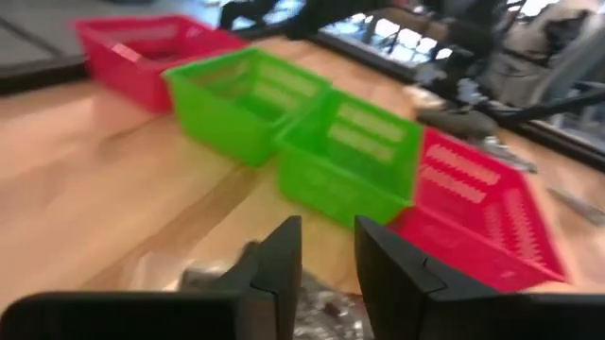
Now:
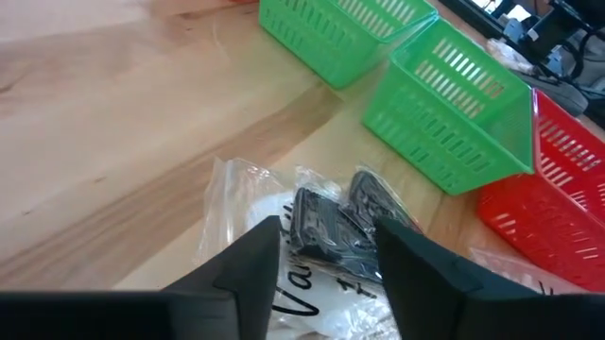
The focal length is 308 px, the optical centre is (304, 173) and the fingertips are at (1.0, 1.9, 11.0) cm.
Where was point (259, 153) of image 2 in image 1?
[181, 239]
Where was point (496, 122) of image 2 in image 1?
[403, 163]
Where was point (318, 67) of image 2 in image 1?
[233, 154]
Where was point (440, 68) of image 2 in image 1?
[349, 127]
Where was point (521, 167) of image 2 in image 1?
[401, 203]
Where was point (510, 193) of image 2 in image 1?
[408, 224]
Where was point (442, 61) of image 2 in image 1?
[349, 121]
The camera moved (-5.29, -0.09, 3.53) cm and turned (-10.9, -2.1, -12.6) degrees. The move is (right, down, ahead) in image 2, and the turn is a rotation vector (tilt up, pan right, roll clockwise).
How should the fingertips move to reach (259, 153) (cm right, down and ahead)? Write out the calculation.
Same point in image 1: (181, 239)
Lens distortion: small
With the camera's turn undone = (181, 239) rotated by (10.9, 2.1, 12.6) degrees = (191, 153)
Shift in x = 191 - 259 = -68 px
Pixels from centre = 191 - 304 = -113 px
Depth = (focal length · move right - pixels from centre · move ahead) / shift = (308 · (-5.29) - (-113) · 3.53) / (-68) = (-1629.32 - (-398.89)) / (-68) = -1230.43 / (-68) = 18.1 cm
Right of the camera = (x - centre x) · depth / focal length = (259 - 304) · 18.1 / 308 = -2.6 cm
Down from the camera = (y - centre y) · depth / focal length = (153 - 173) · 18.1 / 308 = -1.2 cm
Offset = (right, down, depth) - fingertips = (-2.6, -1.2, 18.1) - (1.0, 1.9, 11.0) = (-3.6, -3.1, 7.1) cm
If I closed now, would that point be between the fingertips? no
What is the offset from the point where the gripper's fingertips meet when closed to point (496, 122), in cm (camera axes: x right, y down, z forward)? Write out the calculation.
Same point in image 1: (403, 163)
Lens distortion: small
With the camera's turn undone = (403, 163) rotated by (10.9, 2.1, 12.6) degrees = (424, 127)
Shift in x = 424 - 496 = -72 px
Pixels from centre = 424 - 304 = 120 px
Depth = (focal length · move right - pixels from centre · move ahead) / shift = (308 · (-5.29) - 120 · 3.53) / (-72) = (-1629.32 - 423.6) / (-72) = -2052.92 / (-72) = 28.5 cm
Right of the camera ≈ 18.0 cm
Down from the camera ≈ -4.8 cm
Offset = (right, down, depth) - fingertips = (18.0, -4.8, 28.5) - (1.0, 1.9, 11.0) = (17.0, -6.7, 17.5) cm
If I closed now, would that point be between the fingertips? no
